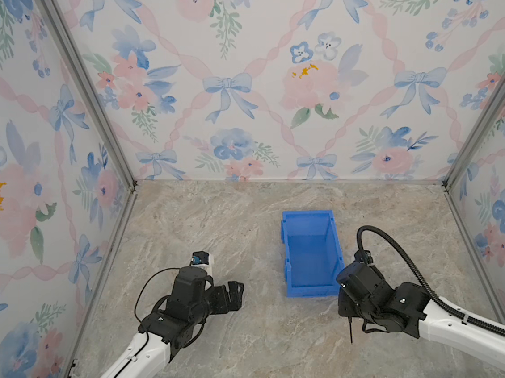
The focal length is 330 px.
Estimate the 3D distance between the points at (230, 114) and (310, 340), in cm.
70.8
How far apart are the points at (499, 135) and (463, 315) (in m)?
0.75
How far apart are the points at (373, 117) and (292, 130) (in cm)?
25.8
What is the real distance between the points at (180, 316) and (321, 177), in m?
0.79
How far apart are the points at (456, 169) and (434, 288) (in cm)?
47.5
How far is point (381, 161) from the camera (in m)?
1.20
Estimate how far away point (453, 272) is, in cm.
99.1
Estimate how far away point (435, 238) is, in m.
1.07
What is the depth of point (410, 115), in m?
1.05
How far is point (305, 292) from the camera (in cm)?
90.8
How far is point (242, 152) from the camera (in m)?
1.16
